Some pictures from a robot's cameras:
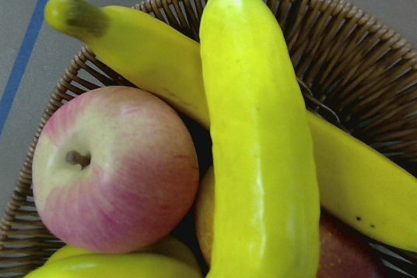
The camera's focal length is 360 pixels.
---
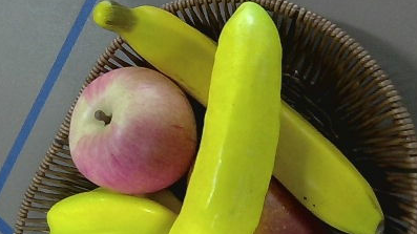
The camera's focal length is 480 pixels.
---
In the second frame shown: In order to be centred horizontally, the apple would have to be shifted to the right.
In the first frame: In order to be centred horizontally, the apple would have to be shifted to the right.
